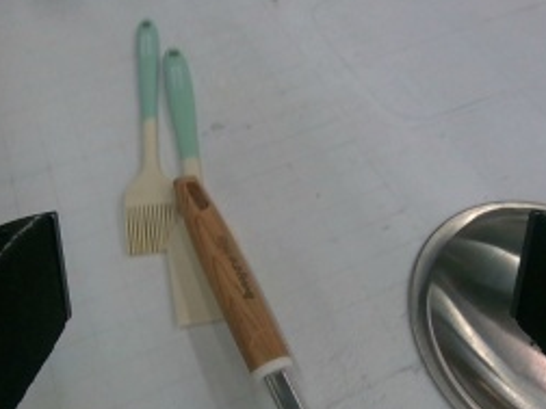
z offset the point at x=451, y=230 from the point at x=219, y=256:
1.7 in.
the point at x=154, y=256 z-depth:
10.4 in.
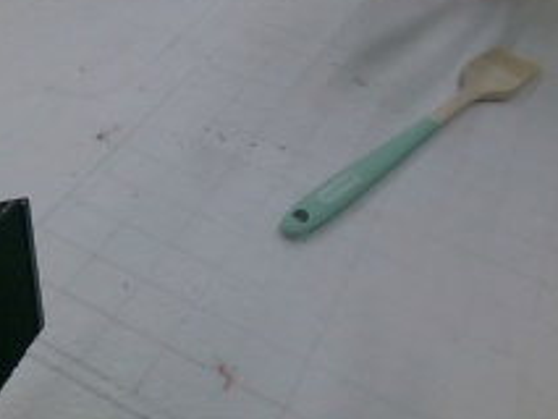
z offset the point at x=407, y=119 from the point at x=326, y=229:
2.2 in.
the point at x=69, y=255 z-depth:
8.9 in.
